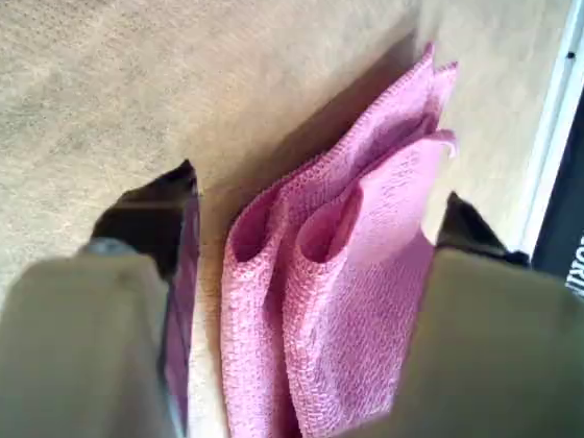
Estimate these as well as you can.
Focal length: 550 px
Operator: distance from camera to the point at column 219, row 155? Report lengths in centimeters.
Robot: 13.9 centimeters.
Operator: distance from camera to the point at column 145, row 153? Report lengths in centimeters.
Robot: 11.7 centimeters.
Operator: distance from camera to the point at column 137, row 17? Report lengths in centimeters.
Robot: 10.2 centimeters.
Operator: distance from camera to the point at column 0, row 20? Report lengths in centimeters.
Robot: 8.1 centimeters.
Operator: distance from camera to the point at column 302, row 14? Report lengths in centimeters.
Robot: 14.5 centimeters.
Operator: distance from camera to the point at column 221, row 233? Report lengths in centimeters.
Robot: 15.5 centimeters.
